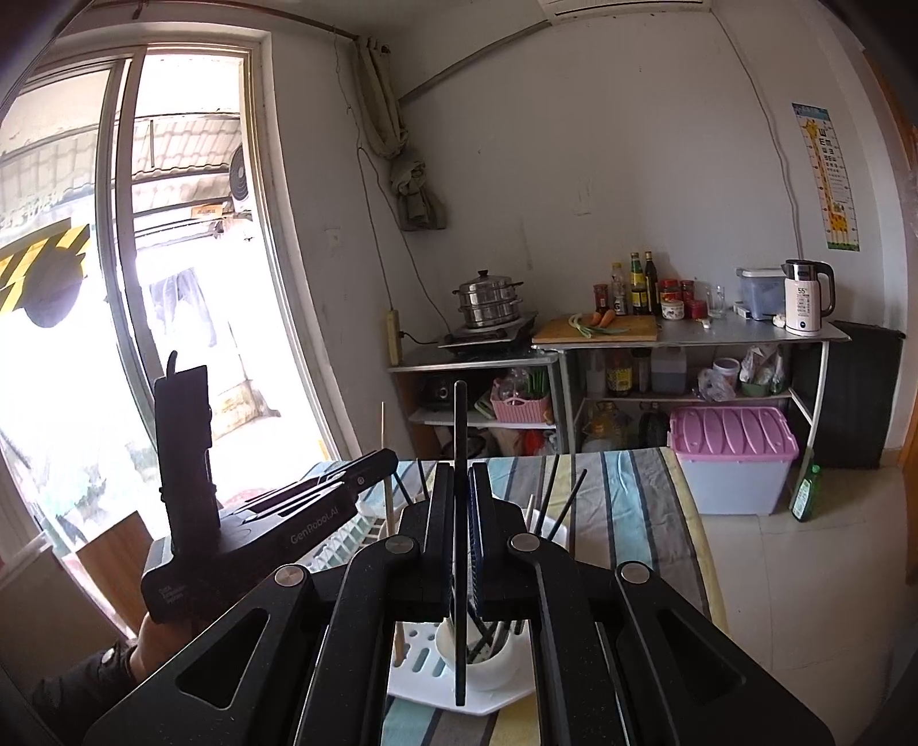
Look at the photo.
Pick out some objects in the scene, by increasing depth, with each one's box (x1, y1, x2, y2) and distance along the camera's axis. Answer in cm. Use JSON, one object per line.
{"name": "white plastic drain tray", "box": [388, 622, 535, 716], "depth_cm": 25.7}
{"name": "pink lidded storage box", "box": [669, 406, 799, 515], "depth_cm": 91.8}
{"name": "clear plastic container", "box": [651, 347, 687, 395], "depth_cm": 126.2}
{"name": "wooden cutting board", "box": [532, 316, 658, 344], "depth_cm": 126.4}
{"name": "pink plastic basket", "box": [491, 395, 552, 425], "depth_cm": 132.9}
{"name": "clear plastic container", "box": [585, 349, 607, 398], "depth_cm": 143.5}

